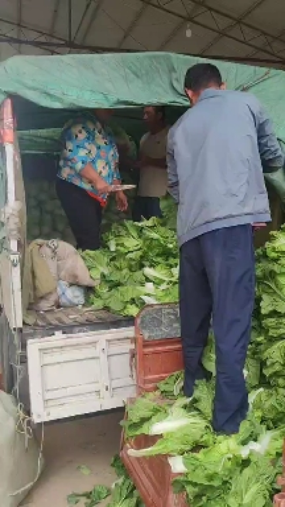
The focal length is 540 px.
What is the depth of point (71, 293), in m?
4.035
